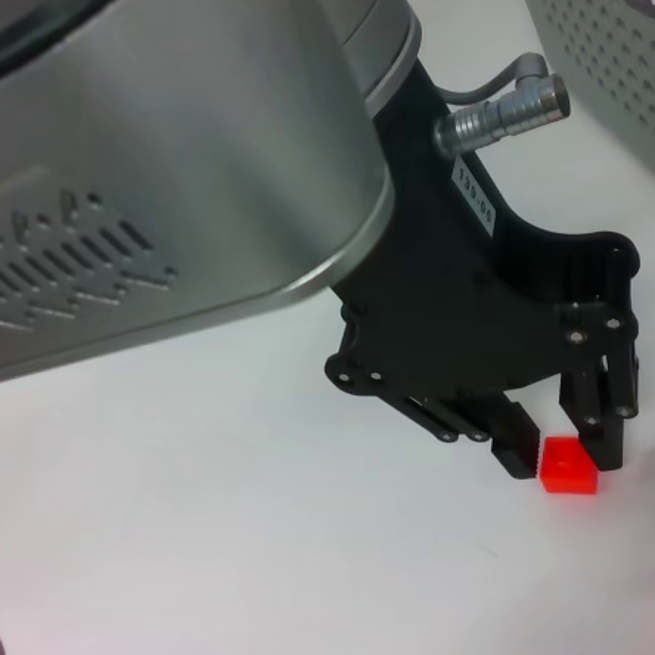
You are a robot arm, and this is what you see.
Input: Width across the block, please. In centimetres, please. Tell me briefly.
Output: 1.6 cm
